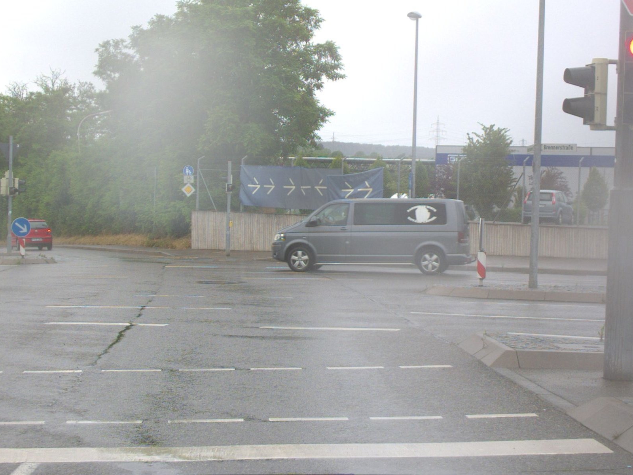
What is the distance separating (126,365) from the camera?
13071 millimetres

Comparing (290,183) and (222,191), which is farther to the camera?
(222,191)

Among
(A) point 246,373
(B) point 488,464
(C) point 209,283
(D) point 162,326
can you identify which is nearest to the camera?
(B) point 488,464

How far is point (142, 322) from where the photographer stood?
61.0 ft

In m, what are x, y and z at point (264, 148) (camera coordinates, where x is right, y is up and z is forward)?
(-2.04, 3.48, 53.47)

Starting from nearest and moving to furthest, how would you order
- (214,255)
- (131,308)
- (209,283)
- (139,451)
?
(139,451) → (131,308) → (209,283) → (214,255)

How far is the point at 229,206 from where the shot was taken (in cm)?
5444

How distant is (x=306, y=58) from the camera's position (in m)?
56.2

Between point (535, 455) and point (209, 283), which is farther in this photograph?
point (209, 283)

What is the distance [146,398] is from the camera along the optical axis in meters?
10.9

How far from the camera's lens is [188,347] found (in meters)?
15.2

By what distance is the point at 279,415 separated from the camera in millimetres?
10059

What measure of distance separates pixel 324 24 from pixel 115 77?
1998 centimetres

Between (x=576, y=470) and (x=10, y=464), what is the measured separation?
345 centimetres

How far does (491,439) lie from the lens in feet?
29.4

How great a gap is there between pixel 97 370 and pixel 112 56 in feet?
172

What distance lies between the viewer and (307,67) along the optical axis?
53.9m

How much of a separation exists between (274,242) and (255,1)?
10.5 m

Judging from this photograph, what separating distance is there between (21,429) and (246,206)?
45.9 metres

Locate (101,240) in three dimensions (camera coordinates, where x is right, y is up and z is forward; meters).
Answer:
(-11.97, -0.13, 75.38)

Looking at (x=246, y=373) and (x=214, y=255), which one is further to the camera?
(x=214, y=255)

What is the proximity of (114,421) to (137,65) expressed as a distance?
55.4m

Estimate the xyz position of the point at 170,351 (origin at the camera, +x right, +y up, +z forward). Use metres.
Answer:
(-1.57, -1.23, 14.62)
